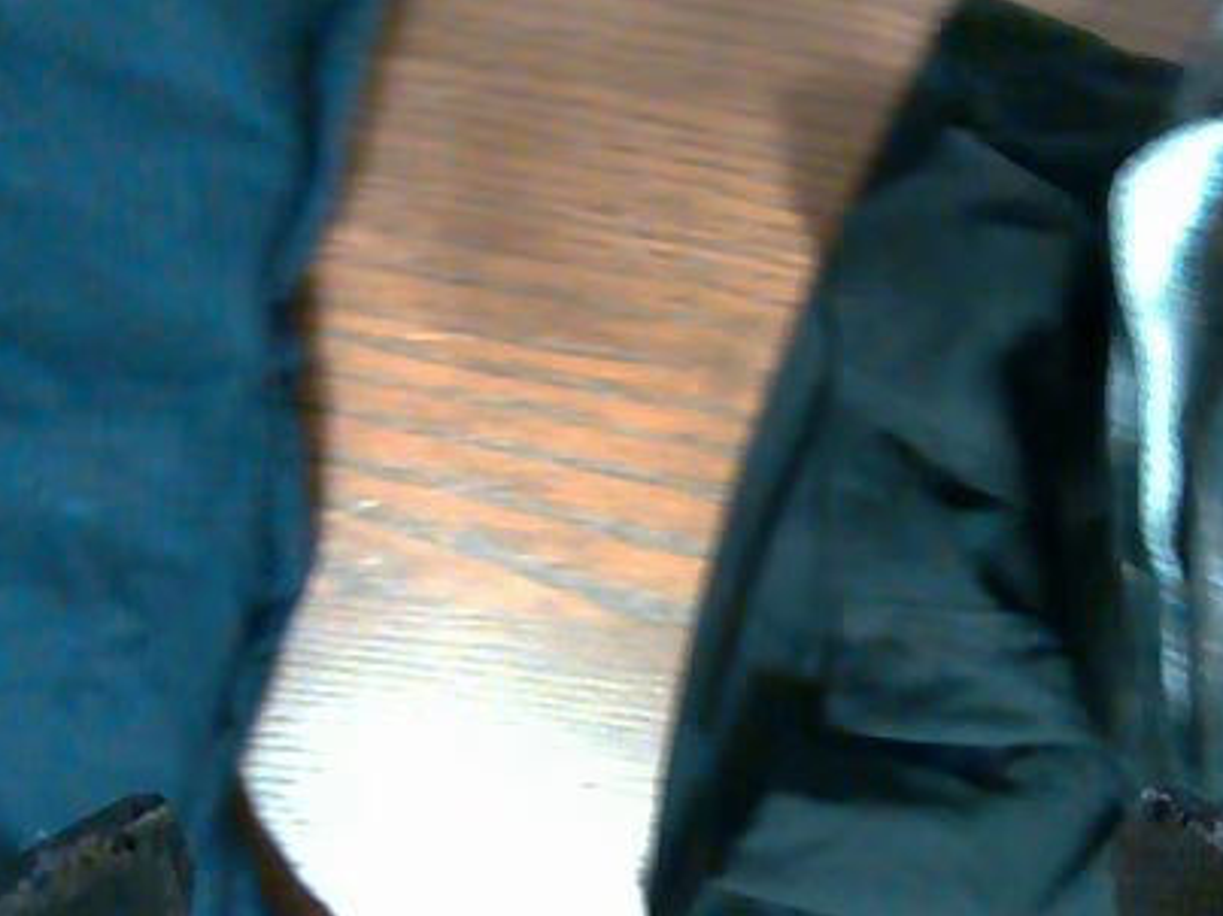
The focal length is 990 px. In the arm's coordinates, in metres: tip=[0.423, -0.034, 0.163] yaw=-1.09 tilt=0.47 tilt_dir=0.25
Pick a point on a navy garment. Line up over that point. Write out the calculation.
Navy garment: at (13, 141)
Where the gripper would land: (578, 622)
Error right in the image ≈ -0.115 m
Error up in the image ≈ 0.102 m
Image right, in the arm's axes = (cos(yaw), sin(yaw)) = (cos(-1.09), sin(-1.09)) = (0.462, -0.887)
Image up, in the arm's axes = (-sin(yaw), cos(yaw)) = (0.887, 0.462)
Move = error right · image right + error up · image up = -0.115 · (0.462, -0.887) + 0.102 · (0.887, 0.462) = (0.037, 0.149) m
Goal = tip + move = (0.423, -0.034) + (0.037, 0.149) = (0.460, 0.115) m
Distance to move = √(0.037² + 0.149²) = 0.154 m
Already lined up (within 0.02 m)? 0.154 ≥ 0.02, so no
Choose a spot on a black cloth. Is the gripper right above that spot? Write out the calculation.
Black cloth: at (914, 750)
Where the gripper would land: (578, 622)
Error right in the image ≈ 0.088 m
Error up in the image ≈ -0.032 m
Image right, in the arm's axes = (cos(yaw), sin(yaw)) = (cos(-1.09), sin(-1.09)) = (0.462, -0.887)
Image up, in the arm's axes = (-sin(yaw), cos(yaw)) = (0.887, 0.462)
Move = error right · image right + error up · image up = 0.088 · (0.462, -0.887) + (-0.032) · (0.887, 0.462) = (0.012, -0.093) m
Goal = tip + move = (0.423, -0.034) + (0.012, -0.093) = (0.435, -0.127) m
Distance to move = √(0.012² + (-0.093)²) = 0.094 m
Lined up (within 0.02 m)? 0.094 ≥ 0.02, so no
